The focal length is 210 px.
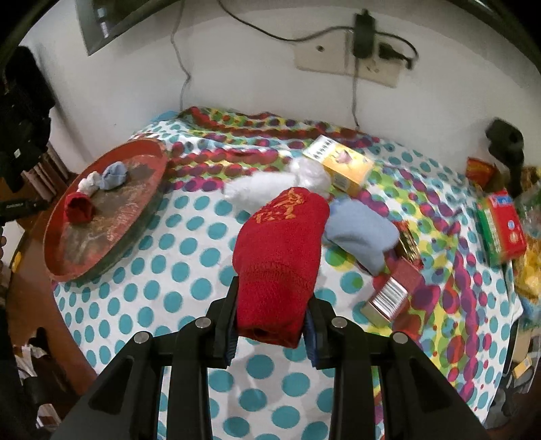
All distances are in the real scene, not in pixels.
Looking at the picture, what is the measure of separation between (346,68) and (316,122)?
0.424 feet

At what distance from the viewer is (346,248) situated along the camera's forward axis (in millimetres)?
194

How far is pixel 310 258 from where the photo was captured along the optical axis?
3.77 inches

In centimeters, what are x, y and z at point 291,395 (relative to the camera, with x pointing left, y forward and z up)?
(-1.8, 13.9, -14.5)

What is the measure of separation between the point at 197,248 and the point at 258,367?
14.7cm

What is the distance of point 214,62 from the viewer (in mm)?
311

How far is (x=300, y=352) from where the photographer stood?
6.36 inches

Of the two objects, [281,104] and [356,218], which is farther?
[281,104]

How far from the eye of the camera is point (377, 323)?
0.158 metres

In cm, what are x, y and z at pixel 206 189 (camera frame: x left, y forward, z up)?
(9.2, 28.7, 5.8)

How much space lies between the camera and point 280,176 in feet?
0.661

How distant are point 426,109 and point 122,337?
54.7 cm

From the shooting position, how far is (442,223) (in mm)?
218

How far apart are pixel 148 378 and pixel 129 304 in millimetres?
202

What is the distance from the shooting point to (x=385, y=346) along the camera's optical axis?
63 mm

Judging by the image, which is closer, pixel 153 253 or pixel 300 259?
pixel 300 259

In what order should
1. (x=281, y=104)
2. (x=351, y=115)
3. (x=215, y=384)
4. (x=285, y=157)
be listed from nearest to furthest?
1. (x=215, y=384)
2. (x=285, y=157)
3. (x=351, y=115)
4. (x=281, y=104)

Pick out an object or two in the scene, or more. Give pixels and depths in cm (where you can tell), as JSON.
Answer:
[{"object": "white roll", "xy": [89, 183]}, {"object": "red tray", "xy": [112, 257], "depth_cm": 21.2}, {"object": "blue roll", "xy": [114, 179], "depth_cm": 30.1}, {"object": "boxes", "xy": [345, 166], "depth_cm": 24.4}]
